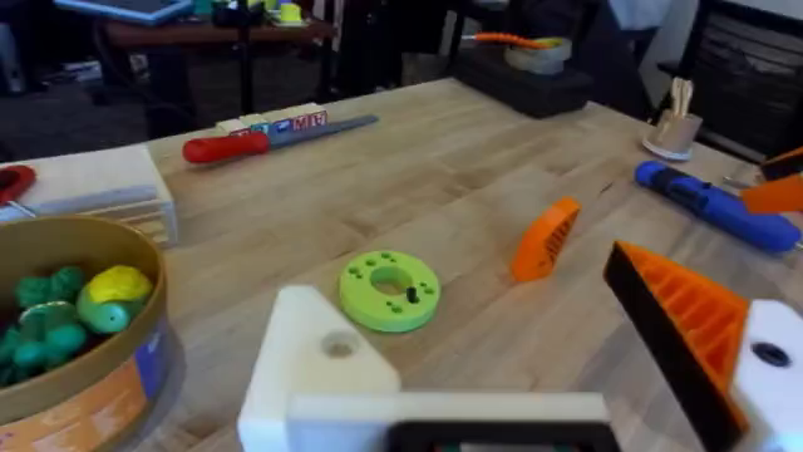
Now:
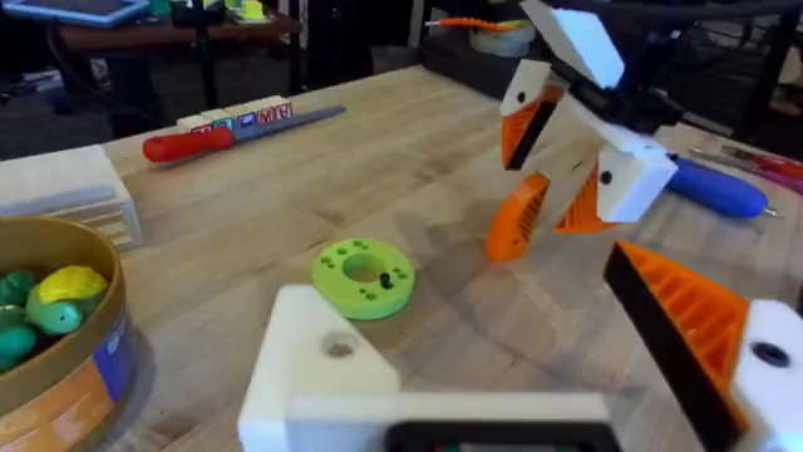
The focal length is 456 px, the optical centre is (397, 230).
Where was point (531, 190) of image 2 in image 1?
[561, 213]
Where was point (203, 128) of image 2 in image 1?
[241, 132]
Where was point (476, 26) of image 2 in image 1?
[512, 42]
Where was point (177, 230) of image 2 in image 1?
[212, 231]
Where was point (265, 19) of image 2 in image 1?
[301, 22]
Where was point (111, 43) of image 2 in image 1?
[153, 40]
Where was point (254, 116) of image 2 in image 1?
[289, 122]
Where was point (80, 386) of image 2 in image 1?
[121, 383]
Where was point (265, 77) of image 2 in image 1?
[296, 78]
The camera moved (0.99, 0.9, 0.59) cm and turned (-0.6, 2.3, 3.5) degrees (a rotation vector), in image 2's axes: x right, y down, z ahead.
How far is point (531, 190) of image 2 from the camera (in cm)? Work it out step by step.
Match in image 1: (561, 213)
Lens distortion: small
With the camera's turn undone = (561, 213) rotated by (0.6, -2.3, -3.5) degrees = (539, 199)
Parallax in y = 199 - 190 = 9 px, too small to triangulate
Depth by eye ~ 41.7 cm
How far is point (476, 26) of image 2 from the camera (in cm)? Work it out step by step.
Match in image 1: (512, 42)
Lens distortion: small
With the camera's turn undone = (512, 42) rotated by (0.6, -2.3, -3.5) degrees = (481, 32)
Parallax in y = 32 - 26 = 6 px, too small to triangulate
Depth by eye ~ 87.4 cm
